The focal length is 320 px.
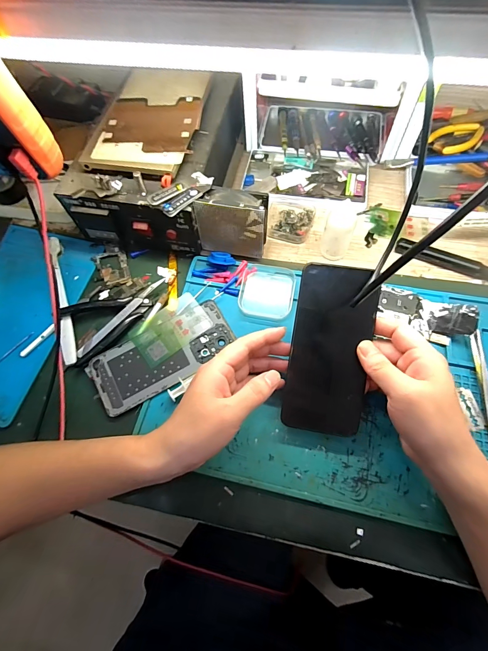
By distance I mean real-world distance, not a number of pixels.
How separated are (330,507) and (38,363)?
352mm

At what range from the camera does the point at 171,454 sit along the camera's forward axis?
10.03 inches

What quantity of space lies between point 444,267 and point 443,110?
0.866 feet

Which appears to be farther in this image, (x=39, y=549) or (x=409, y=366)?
(x=39, y=549)

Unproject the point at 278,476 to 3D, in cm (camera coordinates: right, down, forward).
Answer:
(3.3, 14.5, 30.6)

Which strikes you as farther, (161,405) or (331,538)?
(161,405)

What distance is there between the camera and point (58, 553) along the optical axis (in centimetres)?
100.7

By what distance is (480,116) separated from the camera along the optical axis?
453 mm

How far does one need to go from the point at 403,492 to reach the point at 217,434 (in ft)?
0.608

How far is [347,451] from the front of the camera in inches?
12.23

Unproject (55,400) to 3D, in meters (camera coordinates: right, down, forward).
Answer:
(-0.203, 0.080, 0.341)

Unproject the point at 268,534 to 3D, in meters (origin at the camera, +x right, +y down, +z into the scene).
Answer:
(0.022, 0.192, 0.293)

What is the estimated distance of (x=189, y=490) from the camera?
0.309m

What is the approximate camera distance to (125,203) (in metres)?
0.354

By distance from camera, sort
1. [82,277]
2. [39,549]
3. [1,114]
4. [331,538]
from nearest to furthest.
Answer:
[1,114] < [331,538] < [82,277] < [39,549]

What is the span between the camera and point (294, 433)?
0.322 metres

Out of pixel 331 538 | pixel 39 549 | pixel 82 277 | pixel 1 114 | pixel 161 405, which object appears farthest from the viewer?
pixel 39 549

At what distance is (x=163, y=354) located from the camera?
358 millimetres

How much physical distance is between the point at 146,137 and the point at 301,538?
17.67 inches

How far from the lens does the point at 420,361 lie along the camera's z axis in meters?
0.262

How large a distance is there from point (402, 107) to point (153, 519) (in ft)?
3.698

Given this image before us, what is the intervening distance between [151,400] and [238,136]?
1.366ft
